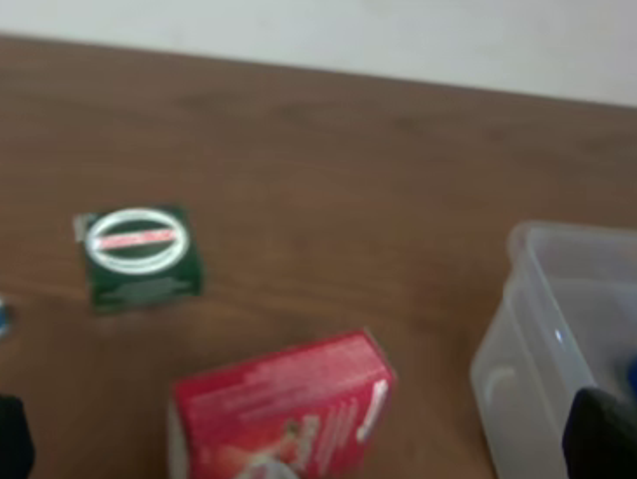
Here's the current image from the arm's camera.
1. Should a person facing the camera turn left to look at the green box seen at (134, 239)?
no
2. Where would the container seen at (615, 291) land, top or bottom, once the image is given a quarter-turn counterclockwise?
top
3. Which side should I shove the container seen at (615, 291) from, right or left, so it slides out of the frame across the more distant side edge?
right
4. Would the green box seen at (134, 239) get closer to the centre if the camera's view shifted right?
no
